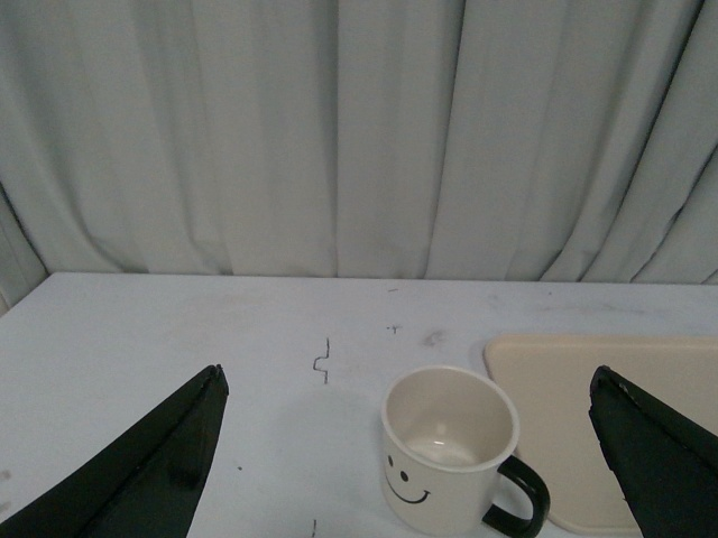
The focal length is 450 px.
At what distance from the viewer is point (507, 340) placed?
0.504 meters

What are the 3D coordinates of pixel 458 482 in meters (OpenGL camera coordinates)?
(0.061, -0.127, -0.273)

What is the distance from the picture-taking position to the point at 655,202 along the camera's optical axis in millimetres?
527

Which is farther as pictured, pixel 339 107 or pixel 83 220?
pixel 83 220

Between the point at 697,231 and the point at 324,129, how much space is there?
0.481 metres

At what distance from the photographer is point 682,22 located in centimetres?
42.7

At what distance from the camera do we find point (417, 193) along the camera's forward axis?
20.71 inches

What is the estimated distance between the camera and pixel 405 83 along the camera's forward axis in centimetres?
44.9

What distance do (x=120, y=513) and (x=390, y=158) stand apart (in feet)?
1.538

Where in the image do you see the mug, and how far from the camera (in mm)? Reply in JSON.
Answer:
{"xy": [448, 450], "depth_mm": 384}

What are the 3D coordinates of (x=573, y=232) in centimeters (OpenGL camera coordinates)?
(27.1, 5.4, -56.0)

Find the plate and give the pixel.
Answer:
(583, 416)

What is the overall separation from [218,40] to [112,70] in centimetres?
11.4

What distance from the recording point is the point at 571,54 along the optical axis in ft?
1.451

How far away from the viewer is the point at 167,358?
1.568 ft

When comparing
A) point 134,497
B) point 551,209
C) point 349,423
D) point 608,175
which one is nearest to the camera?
point 134,497

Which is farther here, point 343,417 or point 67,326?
point 67,326

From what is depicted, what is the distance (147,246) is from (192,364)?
0.663ft

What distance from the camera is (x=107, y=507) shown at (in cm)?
6.1
